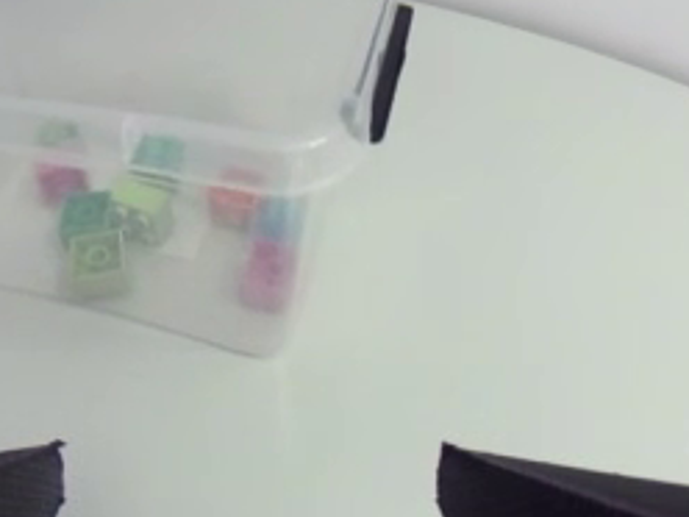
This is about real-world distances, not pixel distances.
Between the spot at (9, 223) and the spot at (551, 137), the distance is 39 cm.
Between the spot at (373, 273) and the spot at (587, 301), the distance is 14 cm.
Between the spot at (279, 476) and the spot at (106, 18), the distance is 29 cm.
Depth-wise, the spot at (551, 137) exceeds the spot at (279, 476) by 18 cm.
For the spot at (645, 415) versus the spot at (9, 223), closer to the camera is the spot at (9, 223).
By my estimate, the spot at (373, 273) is 38 cm from the camera.
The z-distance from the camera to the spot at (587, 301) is 38 cm.
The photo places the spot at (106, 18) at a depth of 35 cm.
